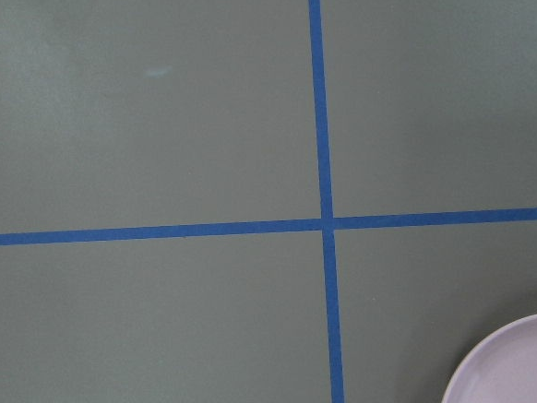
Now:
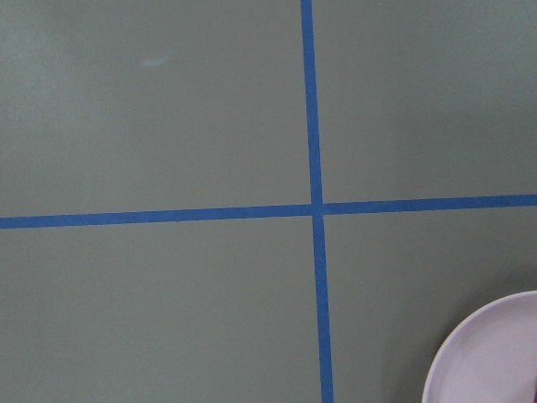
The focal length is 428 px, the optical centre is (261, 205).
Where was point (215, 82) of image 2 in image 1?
[221, 92]
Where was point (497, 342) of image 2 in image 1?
[516, 363]
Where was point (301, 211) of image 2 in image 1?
[310, 226]
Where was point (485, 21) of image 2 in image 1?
[506, 23]
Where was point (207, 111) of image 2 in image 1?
[212, 122]
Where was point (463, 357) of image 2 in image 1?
[480, 378]
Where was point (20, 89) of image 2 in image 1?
[23, 103]
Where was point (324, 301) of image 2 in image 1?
[335, 319]
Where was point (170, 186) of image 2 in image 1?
[175, 201]
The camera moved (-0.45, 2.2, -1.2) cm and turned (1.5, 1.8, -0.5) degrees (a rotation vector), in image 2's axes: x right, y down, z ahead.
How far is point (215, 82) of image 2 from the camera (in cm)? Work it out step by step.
Match in image 1: (221, 92)
Lens distortion: small
With the camera's turn undone = (221, 92) rotated by (-1.5, -1.8, 0.5) degrees = (209, 103)
Shift in y = 103 - 82 = 21 px
Pixels from centre = 103 - 205 = -102 px
Depth = (focal length × move down - pixels from centre × move ahead) / shift = (428 × 2.2 - (-102) × (-1.2)) / 21 = (941.6 - 122.4) / 21 = 819.2 / 21 = 39.0 cm
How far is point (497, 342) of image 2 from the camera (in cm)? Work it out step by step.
Match in image 1: (516, 363)
Lens distortion: small
With the camera's turn undone = (516, 363) rotated by (-1.5, -1.8, 0.5) degrees = (499, 375)
Shift in y = 375 - 342 = 33 px
Pixels from centre = 375 - 205 = 170 px
Depth = (focal length × move down - pixels from centre × move ahead) / shift = (428 × 2.2 - 170 × (-1.2)) / 33 = (941.6 - (-204)) / 33 = 1145.6 / 33 = 34.7 cm
